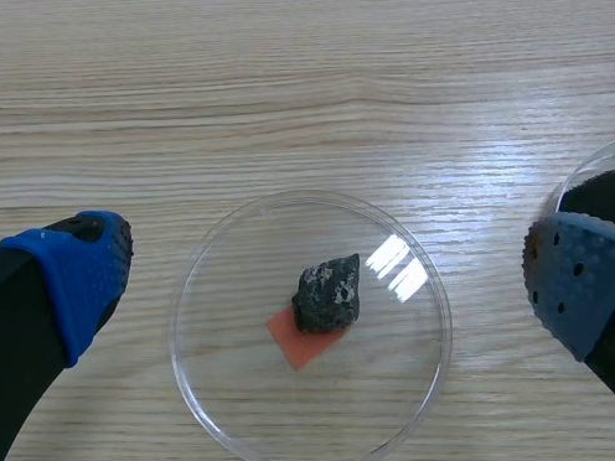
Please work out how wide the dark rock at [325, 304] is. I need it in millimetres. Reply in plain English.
The breadth of the dark rock at [325, 304] is about 19 mm.
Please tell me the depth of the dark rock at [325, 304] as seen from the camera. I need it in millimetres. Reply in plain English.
As far as I can tell, the dark rock at [325, 304] is 148 mm from the camera.
